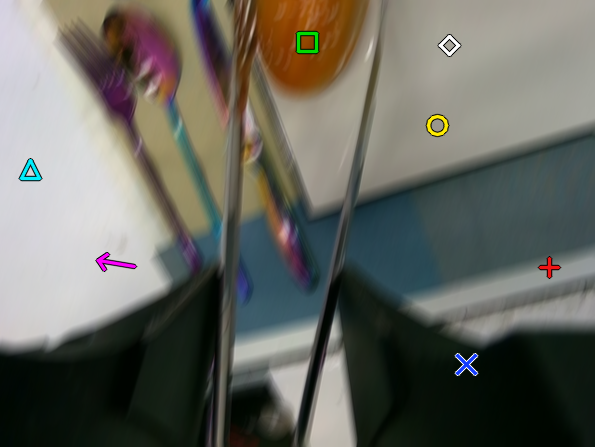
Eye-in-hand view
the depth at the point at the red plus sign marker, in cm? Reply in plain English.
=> Around 24.0cm.
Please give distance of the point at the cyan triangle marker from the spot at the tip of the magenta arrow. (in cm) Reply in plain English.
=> ~8.7cm
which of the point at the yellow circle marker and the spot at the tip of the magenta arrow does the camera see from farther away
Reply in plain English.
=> The farther one is the spot at the tip of the magenta arrow.
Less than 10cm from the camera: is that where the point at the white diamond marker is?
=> No.
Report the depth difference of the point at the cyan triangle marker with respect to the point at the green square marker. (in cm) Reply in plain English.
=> 11.3cm more distance.
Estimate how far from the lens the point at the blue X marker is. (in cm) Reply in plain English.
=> About 4.3cm.
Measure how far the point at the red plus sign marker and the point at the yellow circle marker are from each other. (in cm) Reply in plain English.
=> roughly 12.6cm
